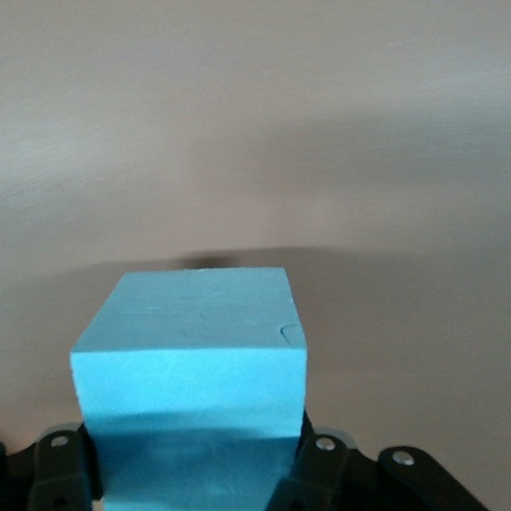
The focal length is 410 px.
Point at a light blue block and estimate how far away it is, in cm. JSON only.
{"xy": [190, 361], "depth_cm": 10.6}
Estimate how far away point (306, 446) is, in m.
0.113
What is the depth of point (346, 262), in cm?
19.9
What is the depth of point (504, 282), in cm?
20.0
